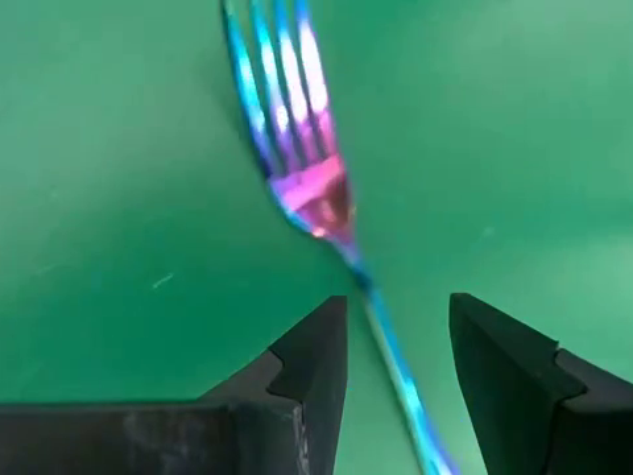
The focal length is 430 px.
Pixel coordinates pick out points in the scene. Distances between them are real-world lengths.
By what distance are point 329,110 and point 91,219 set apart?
0.076 m

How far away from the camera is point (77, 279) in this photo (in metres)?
0.117

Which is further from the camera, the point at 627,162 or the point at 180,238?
the point at 627,162

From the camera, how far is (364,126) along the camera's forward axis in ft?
0.476

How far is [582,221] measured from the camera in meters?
0.187

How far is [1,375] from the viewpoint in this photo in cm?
11.2

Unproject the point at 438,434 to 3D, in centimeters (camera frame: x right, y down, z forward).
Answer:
(4.9, 7.8, 16.4)

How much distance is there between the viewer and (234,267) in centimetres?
13.2

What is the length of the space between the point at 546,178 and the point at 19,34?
0.611 ft

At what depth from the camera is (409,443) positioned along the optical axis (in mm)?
159

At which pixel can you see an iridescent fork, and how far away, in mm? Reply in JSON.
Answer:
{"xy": [329, 198], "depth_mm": 141}

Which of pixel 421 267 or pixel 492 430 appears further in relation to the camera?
pixel 421 267

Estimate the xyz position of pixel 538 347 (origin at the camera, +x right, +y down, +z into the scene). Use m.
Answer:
(0.039, 0.020, 0.072)

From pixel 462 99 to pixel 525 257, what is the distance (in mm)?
73

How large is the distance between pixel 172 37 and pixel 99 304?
75 mm

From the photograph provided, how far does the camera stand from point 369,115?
0.477ft

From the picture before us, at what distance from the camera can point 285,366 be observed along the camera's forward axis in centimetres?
6.7

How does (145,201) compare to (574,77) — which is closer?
(145,201)
